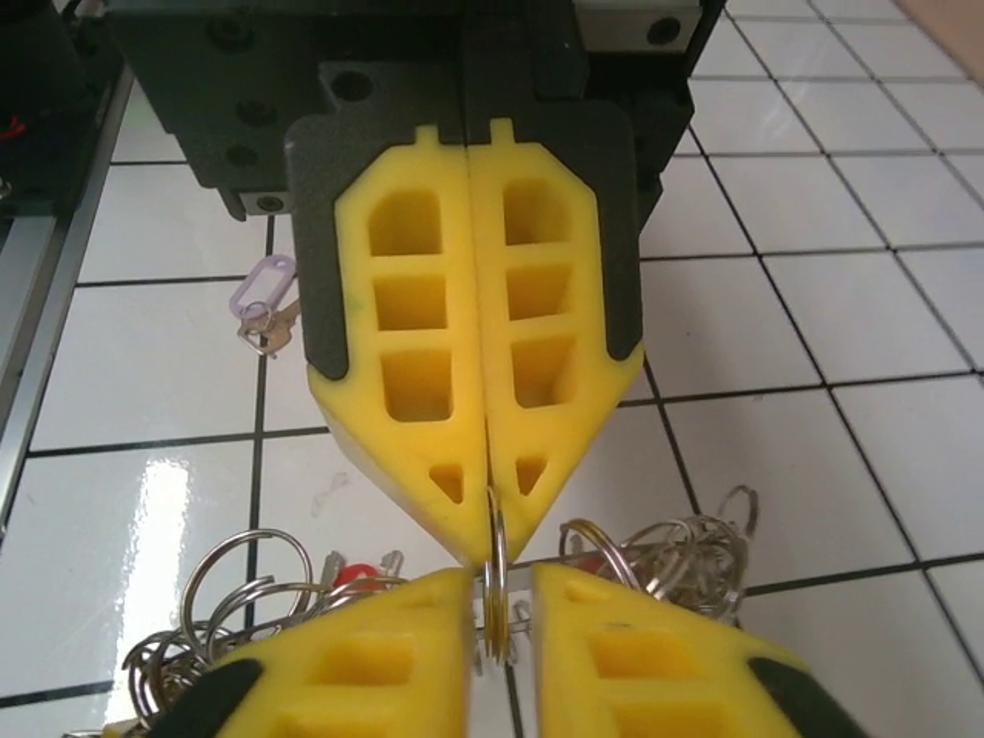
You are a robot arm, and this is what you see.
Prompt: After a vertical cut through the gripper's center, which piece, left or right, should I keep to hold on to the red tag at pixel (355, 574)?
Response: left

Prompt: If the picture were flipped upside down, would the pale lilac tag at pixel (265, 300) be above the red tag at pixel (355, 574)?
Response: no

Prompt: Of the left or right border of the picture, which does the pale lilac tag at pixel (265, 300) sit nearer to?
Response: left

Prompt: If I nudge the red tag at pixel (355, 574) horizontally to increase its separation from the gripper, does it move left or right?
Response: left

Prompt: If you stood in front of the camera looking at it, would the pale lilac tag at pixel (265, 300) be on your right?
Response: yes

